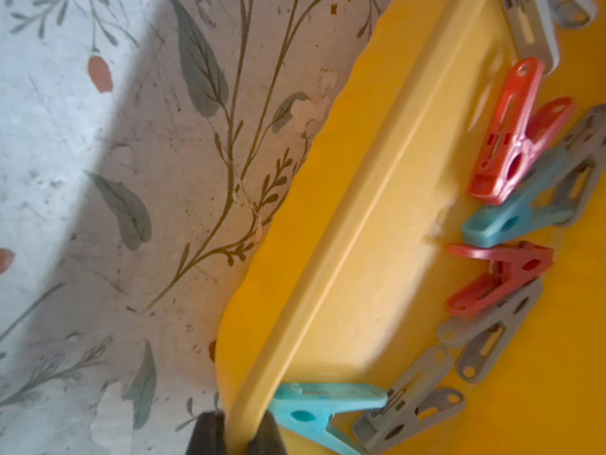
Question: camera to the teal clothespin near column 306, row 405 distance pls
Answer in a sentence.
Answer: The camera's distance to the teal clothespin near column 306, row 405 comes out to 14.2 cm.

Question: How far laterally do the gripper fingers have to travel to be aligned with the teal clothespin near column 306, row 405? Answer in a sentence.
Answer: The horizontal offset in the image from the tool tip to the teal clothespin near column 306, row 405 is 2.1 cm right.

